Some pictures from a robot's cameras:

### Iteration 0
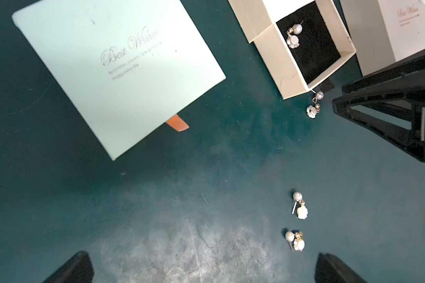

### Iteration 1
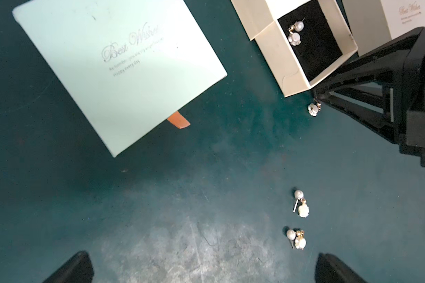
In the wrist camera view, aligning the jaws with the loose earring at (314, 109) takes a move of 11 cm to the right and 1 cm up.
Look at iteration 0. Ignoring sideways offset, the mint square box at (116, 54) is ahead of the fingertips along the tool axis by 8 cm.
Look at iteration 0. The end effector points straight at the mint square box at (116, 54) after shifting 5 cm to the left and 7 cm up.
